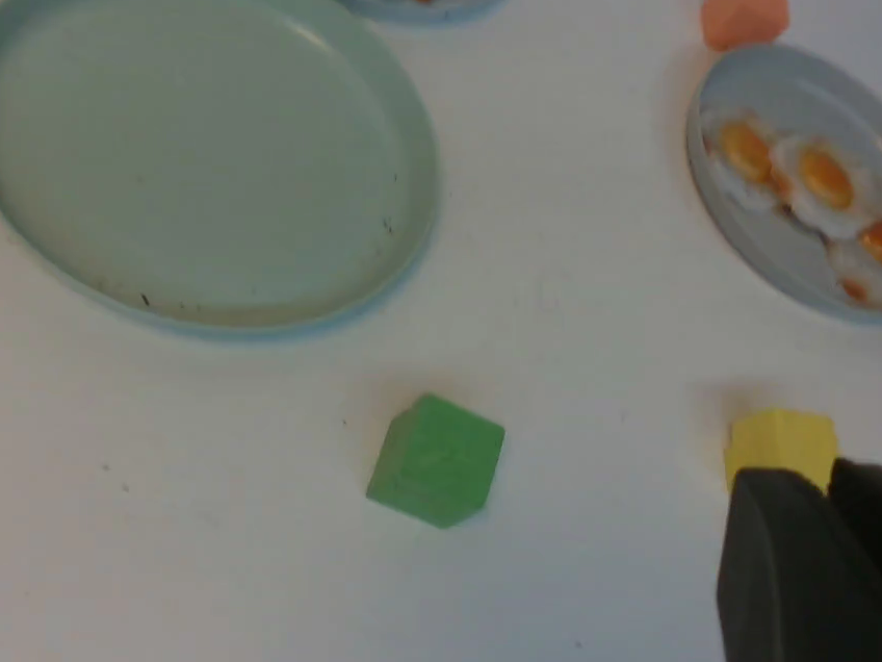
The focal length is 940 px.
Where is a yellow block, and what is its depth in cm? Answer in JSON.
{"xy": [781, 440], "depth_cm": 40.1}
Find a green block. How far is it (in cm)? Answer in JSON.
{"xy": [434, 459], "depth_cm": 32.2}
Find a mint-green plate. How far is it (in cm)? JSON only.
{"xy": [195, 144], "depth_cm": 37.9}
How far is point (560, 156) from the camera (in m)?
0.47
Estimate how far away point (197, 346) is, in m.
0.34
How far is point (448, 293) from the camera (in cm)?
40.4
